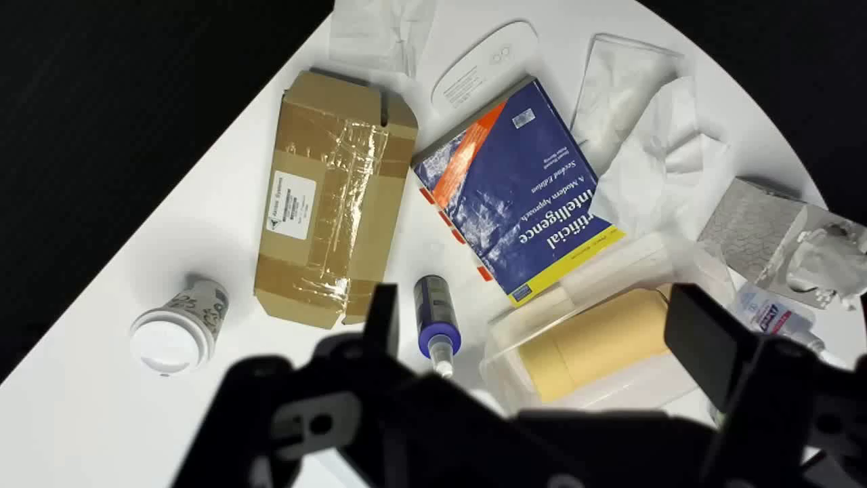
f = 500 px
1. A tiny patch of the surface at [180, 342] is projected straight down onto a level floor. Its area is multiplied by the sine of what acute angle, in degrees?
89
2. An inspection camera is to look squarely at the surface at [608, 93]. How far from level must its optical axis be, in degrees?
89
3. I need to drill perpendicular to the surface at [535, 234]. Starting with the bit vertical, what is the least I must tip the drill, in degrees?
2
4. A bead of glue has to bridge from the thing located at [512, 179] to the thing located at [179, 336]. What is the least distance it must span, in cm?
29.4
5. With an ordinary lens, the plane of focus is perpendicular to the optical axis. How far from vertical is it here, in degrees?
69
